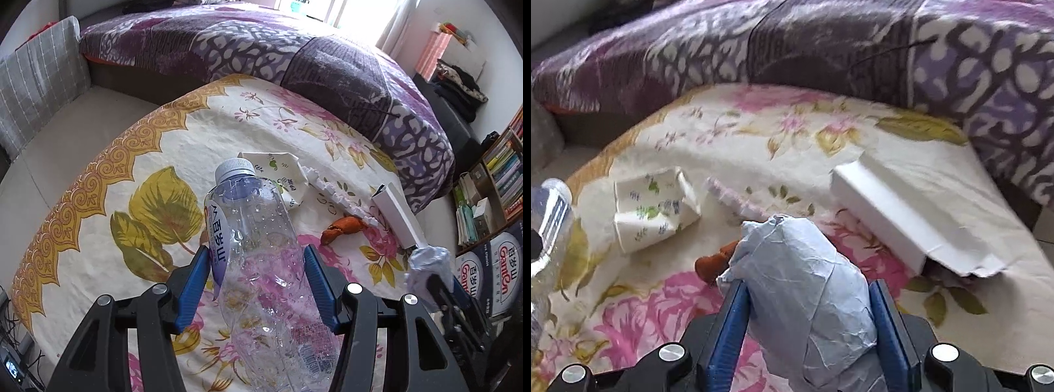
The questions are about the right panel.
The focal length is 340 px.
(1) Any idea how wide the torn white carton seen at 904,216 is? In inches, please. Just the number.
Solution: 2
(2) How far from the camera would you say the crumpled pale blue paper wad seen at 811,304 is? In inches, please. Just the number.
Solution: 4
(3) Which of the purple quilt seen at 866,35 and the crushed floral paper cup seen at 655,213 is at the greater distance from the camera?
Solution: purple quilt
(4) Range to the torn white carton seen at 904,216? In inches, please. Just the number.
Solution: 9
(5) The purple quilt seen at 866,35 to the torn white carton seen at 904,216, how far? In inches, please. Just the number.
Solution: 12
